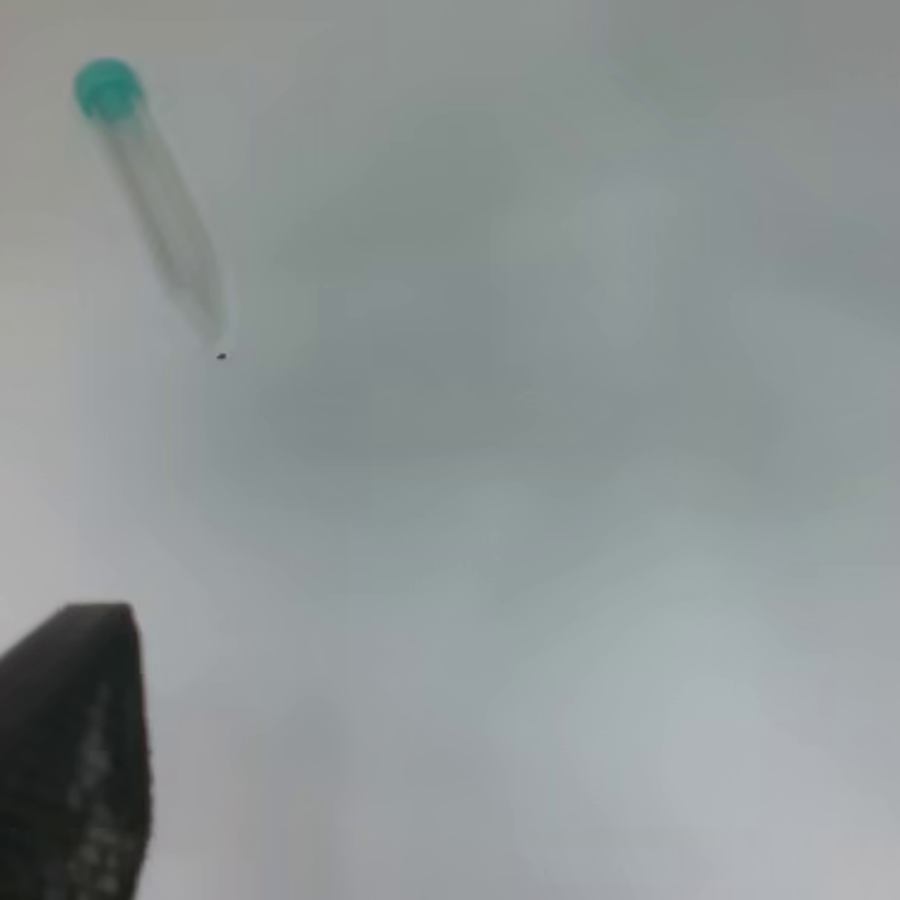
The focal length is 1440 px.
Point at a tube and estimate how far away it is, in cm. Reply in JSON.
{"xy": [155, 203], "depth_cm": 48.3}
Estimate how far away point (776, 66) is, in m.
0.51
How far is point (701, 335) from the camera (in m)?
0.44
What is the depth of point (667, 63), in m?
0.51
